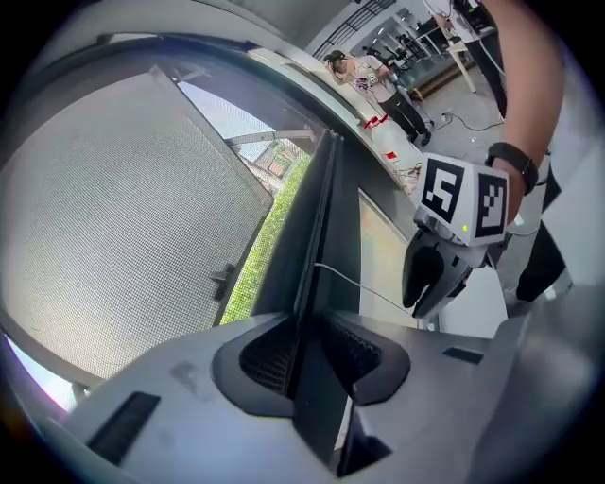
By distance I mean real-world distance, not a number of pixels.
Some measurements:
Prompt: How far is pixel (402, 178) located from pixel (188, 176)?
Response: Straight-line distance, pixel (402, 178) to pixel (188, 176): 1.311m.

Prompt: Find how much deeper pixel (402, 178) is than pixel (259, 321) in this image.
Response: Pixel (402, 178) is farther from the camera than pixel (259, 321) by 0.869m.

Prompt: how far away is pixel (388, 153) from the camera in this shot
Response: The depth of pixel (388, 153) is 0.903m.

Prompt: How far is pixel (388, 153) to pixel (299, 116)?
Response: Measured point to point, pixel (388, 153) and pixel (299, 116) are 0.937m apart.

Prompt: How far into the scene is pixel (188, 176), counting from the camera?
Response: The range from the camera to pixel (188, 176) is 0.343m.

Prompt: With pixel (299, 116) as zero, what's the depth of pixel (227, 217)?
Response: Behind pixel (299, 116), at a greater camera distance, sits pixel (227, 217), by 0.123m.

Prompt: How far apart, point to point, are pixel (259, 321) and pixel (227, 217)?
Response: The distance of pixel (259, 321) from pixel (227, 217) is about 0.462m.

